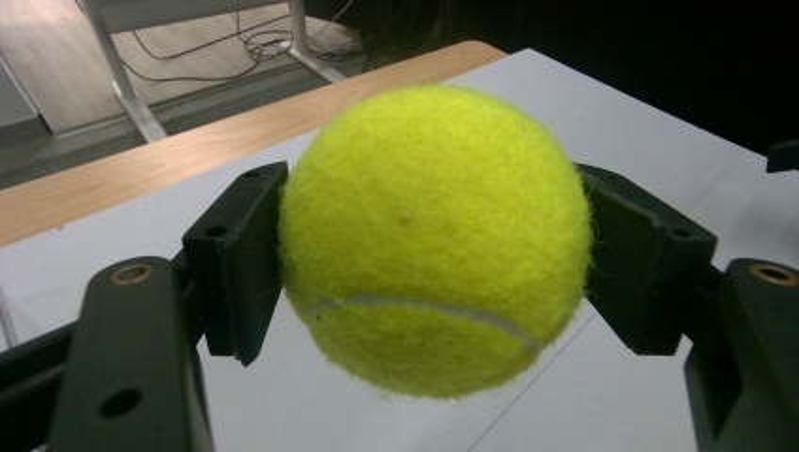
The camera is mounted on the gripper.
Tell me the width of the tennis ball in the real world. [centimeters] Return JSON. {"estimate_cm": 5.4}
What's the depth to the tennis ball? [centimeters] Return JSON. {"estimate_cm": 5.8}
